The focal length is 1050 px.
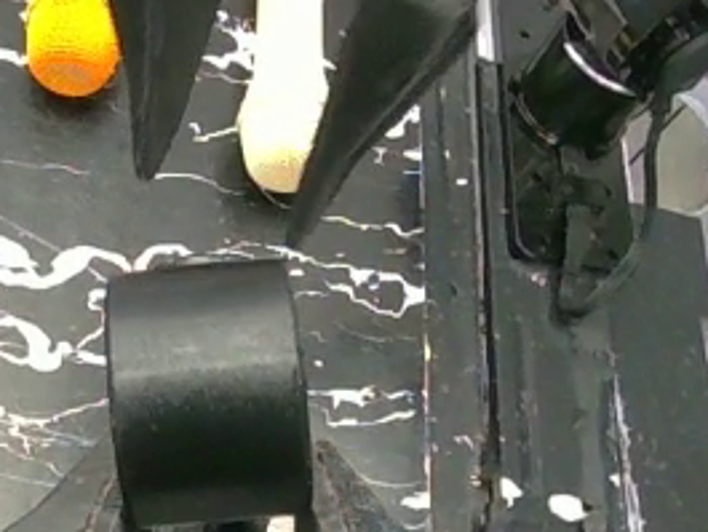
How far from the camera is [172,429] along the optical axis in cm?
11.5

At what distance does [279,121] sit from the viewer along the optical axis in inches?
19.57

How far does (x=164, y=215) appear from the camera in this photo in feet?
1.640

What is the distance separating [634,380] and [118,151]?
28.1cm

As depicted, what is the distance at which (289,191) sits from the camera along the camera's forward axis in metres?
0.515

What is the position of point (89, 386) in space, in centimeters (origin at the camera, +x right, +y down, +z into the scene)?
(-11.5, 5.2, 44.5)

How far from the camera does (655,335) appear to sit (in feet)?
1.841

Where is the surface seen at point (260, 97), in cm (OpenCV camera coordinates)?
(-4.6, -8.0, 50.7)

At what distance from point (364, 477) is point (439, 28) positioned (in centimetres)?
28.9

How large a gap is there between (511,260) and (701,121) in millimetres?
175

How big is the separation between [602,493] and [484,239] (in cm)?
14.2

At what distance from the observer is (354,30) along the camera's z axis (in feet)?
0.769

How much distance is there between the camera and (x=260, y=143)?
1.634 feet

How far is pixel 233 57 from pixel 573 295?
0.215 meters

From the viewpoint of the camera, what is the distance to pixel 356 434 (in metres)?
0.477

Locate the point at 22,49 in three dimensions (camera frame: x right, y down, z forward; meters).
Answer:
(-0.167, -0.109, 0.520)

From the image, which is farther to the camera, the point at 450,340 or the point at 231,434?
the point at 450,340

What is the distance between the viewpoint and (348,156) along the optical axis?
27.2 centimetres

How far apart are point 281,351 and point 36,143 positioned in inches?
16.22

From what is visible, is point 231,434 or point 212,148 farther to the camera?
point 212,148
